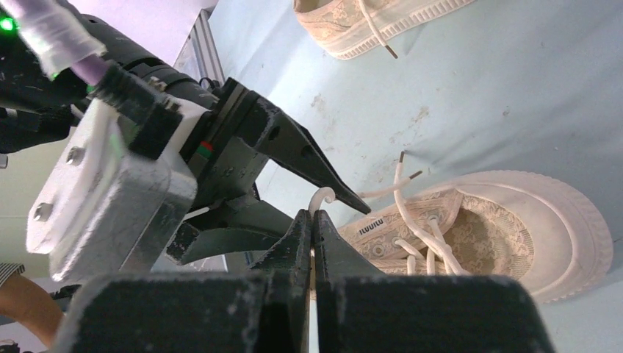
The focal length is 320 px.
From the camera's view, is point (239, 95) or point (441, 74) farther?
point (441, 74)

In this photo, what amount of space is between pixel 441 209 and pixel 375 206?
0.102 meters

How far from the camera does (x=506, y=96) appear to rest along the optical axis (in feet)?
0.820

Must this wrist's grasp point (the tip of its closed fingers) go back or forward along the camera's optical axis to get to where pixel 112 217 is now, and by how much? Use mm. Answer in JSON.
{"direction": "back", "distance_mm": 66}

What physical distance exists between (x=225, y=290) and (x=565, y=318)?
0.267 m

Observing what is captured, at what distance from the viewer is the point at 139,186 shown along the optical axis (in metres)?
0.084

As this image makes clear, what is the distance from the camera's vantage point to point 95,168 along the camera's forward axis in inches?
3.28

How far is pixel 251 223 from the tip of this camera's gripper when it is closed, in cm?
4.6

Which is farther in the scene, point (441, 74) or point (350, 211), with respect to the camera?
point (350, 211)

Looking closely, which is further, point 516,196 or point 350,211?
point 350,211

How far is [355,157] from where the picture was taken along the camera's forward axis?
1.168 ft

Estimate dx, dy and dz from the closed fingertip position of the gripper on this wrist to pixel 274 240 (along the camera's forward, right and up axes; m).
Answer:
(0.042, -0.023, -0.021)

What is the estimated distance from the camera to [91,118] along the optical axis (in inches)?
3.37

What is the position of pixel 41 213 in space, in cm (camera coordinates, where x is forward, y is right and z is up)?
(8.7, -7.6, -1.0)

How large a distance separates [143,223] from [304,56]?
0.389m

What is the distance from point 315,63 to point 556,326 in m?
0.362

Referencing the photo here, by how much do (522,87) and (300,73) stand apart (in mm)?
274

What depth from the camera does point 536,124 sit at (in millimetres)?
234

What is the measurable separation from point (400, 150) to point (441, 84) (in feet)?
0.232

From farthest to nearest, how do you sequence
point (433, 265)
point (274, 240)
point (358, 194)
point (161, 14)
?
1. point (161, 14)
2. point (358, 194)
3. point (433, 265)
4. point (274, 240)

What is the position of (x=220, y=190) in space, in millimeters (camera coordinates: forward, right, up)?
(170, -51, -7)

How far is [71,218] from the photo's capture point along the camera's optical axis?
3.27 inches

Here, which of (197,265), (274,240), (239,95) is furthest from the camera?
(197,265)

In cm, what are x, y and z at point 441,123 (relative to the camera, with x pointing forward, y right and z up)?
(28.7, 11.5, 4.8)

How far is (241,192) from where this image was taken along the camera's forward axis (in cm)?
21.0

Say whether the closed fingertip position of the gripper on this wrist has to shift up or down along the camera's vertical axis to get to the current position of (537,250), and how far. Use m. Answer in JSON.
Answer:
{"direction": "down", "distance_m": 0.026}

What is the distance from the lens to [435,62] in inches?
11.65
